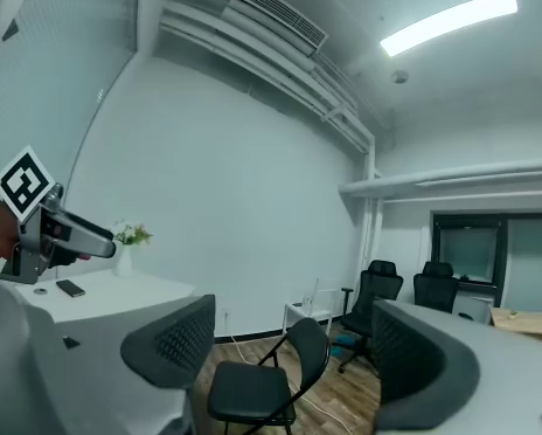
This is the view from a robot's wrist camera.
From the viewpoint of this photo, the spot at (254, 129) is 1.82 meters away.
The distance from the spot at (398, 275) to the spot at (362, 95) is 2.55 meters.
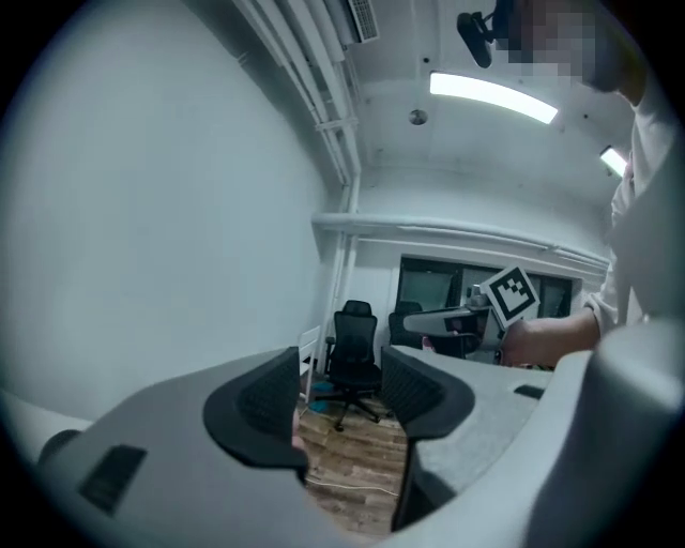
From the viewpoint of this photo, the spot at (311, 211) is 1.97 meters away.
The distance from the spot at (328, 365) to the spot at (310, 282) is 1.12 meters.
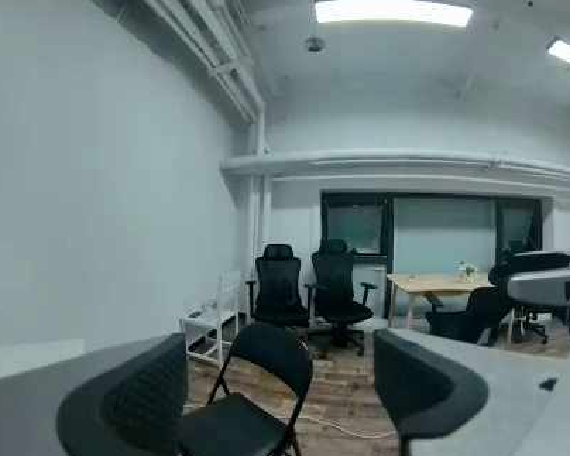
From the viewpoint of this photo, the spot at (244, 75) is 1.90 meters away.
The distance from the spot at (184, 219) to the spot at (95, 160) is 0.96 meters.
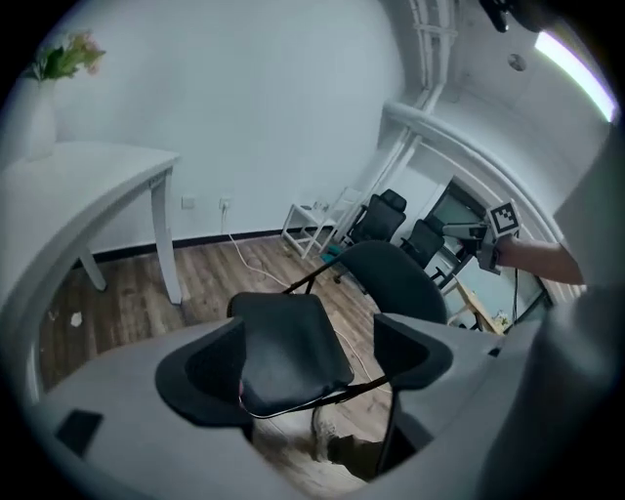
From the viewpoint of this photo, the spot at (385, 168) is 1.80 meters away.
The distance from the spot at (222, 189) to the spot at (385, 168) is 2.02 meters.
